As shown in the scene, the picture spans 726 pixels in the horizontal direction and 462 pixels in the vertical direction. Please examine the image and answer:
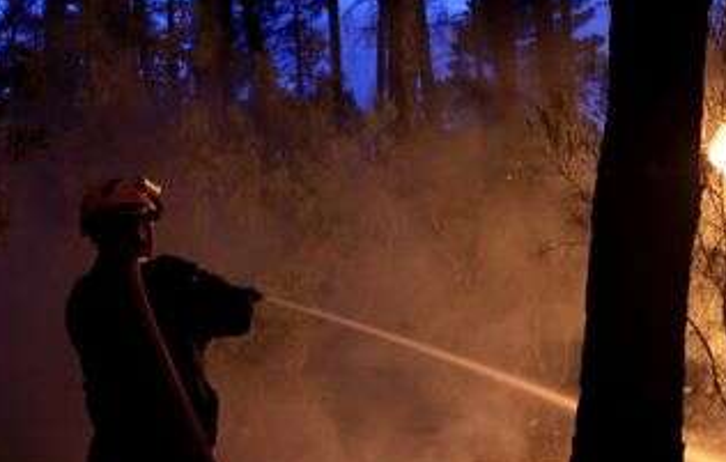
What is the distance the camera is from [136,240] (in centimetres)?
462

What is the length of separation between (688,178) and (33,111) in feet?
31.7

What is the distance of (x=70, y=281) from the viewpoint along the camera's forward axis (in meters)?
12.2

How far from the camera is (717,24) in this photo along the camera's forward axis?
710cm

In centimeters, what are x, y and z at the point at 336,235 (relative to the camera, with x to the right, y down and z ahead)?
(-27, 5, 1326)

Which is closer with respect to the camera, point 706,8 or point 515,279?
point 706,8

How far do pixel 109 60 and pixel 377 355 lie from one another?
419cm

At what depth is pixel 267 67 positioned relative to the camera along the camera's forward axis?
15880mm

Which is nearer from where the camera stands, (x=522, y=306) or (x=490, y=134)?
(x=522, y=306)

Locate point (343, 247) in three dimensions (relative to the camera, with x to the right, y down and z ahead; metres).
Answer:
(-0.20, 0.17, 13.29)

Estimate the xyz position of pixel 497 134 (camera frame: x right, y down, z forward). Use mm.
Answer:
(1780, -1269, 16655)

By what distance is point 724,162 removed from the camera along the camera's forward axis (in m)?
7.08

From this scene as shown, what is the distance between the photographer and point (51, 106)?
1328cm

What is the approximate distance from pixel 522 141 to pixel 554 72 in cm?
732

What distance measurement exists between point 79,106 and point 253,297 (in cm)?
914

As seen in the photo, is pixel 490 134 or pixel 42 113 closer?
pixel 42 113

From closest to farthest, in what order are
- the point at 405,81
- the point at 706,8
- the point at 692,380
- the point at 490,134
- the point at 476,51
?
the point at 706,8
the point at 692,380
the point at 490,134
the point at 405,81
the point at 476,51

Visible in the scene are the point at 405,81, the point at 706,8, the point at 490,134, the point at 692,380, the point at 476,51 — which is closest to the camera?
the point at 706,8

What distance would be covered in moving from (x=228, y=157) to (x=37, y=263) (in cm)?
218

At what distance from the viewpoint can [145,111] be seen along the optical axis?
540 inches

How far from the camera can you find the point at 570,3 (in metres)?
26.9

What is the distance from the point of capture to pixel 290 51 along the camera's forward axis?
3969cm

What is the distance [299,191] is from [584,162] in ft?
18.5
